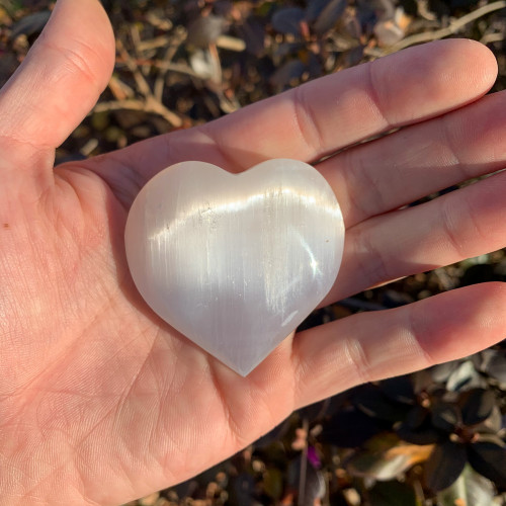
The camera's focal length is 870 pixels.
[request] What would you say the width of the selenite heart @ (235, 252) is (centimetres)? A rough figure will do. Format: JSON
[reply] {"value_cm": 6}
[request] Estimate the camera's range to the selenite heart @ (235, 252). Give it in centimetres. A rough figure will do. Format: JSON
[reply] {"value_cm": 25}
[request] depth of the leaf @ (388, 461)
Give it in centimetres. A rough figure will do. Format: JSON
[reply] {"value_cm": 26}
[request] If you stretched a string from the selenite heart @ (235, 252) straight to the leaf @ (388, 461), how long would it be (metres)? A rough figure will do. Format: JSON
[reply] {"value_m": 0.08}
